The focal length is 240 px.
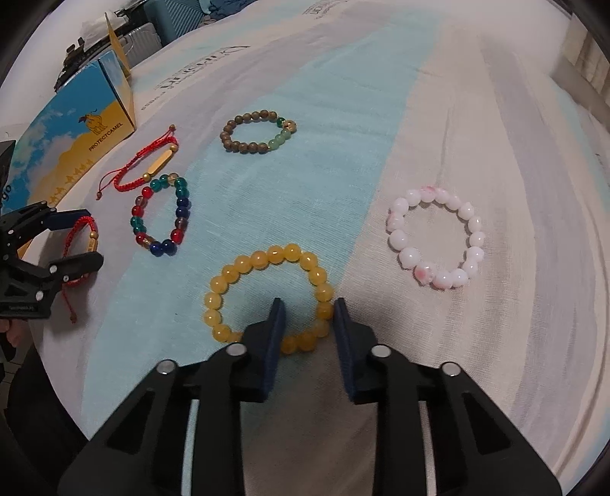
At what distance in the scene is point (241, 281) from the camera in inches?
5.00

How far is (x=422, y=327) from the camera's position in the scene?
0.112 m

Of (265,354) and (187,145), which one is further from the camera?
(187,145)

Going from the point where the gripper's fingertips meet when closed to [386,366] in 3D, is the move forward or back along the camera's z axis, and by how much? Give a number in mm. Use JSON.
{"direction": "back", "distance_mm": 60}

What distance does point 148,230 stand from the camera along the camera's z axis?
145mm

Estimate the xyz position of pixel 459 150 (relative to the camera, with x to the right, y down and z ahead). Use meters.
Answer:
(0.137, -0.090, 0.172)

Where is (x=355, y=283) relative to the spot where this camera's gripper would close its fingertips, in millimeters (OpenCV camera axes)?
(23, -18, -6)

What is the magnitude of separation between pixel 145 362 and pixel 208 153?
0.165 m

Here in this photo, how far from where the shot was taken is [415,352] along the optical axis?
0.106 meters

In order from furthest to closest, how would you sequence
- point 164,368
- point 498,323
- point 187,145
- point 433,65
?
point 433,65 > point 187,145 > point 498,323 > point 164,368

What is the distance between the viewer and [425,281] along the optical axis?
11.8 centimetres

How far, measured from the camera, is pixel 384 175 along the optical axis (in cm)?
15.4

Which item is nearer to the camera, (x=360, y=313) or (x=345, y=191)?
(x=360, y=313)

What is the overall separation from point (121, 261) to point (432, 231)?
0.222 meters

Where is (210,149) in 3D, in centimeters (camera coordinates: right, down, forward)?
(-8.6, -8.4, 17.4)

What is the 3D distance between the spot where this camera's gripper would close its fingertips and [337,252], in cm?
3.7

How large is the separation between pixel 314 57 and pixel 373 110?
179 mm

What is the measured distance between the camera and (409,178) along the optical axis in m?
0.153

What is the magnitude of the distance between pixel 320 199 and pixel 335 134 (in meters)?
0.070

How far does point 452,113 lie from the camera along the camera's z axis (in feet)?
0.672

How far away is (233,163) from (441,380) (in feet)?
0.600

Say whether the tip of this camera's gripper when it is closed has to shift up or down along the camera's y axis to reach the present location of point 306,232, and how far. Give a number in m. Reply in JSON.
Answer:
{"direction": "up", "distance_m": 0.046}

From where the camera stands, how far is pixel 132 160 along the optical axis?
166 mm

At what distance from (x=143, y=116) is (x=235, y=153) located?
20.0 cm

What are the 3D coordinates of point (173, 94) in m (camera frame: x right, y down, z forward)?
(-0.199, -0.222, 0.240)

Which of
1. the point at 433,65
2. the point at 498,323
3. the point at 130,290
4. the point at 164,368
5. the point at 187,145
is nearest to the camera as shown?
the point at 164,368

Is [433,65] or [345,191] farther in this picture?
[433,65]
